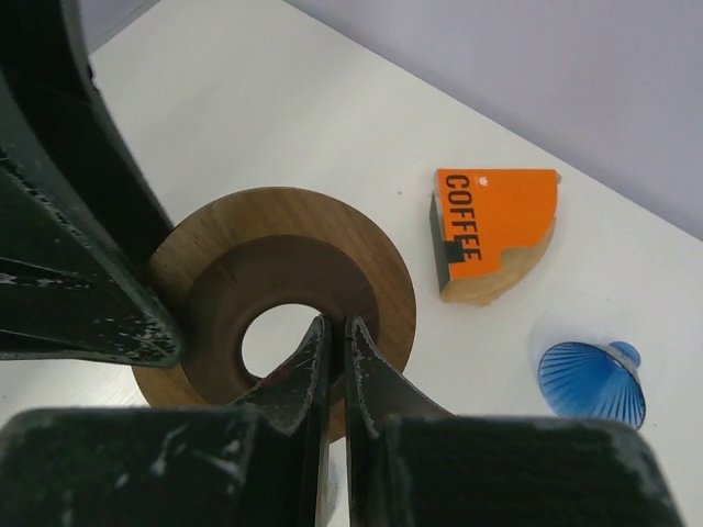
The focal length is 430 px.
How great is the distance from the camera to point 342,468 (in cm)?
38.8

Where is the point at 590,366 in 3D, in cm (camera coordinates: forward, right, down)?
(42.8, 24.0, 9.9)

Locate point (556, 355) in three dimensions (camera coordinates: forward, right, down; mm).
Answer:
(439, 210, 90)

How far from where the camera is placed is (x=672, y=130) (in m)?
0.427

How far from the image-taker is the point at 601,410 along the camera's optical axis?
409 mm

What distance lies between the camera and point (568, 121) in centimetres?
48.9

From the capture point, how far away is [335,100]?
21.35 inches

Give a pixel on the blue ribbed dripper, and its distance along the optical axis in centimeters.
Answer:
(592, 380), 42.1 centimeters

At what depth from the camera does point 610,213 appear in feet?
1.659

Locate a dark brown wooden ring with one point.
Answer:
(221, 247)

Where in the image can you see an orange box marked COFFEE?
(489, 225)

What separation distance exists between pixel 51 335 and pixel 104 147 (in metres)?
0.061

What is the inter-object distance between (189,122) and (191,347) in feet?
1.490

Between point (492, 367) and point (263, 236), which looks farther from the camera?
point (492, 367)

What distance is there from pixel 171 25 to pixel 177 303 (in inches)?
22.97

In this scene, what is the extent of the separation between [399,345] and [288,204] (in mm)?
63

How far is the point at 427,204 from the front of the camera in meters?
0.496

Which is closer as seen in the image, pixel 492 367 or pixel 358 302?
pixel 358 302

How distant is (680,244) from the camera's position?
0.497m
